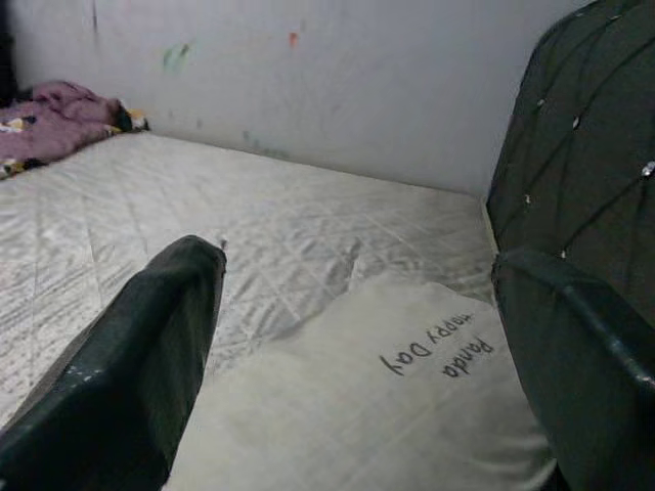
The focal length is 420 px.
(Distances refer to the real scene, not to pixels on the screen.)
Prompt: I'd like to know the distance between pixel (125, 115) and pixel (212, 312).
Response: 1.648 meters

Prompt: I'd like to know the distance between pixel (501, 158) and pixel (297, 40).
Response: 0.722 meters

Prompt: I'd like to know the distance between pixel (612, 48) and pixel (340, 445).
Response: 0.707 meters

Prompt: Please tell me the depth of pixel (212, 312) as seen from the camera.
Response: 0.092 meters

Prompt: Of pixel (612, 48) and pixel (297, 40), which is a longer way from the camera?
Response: Pixel (297, 40)

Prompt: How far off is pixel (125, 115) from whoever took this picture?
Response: 1.507 meters

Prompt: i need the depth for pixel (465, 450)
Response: 0.355 meters

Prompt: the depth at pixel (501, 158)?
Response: 1.223 meters

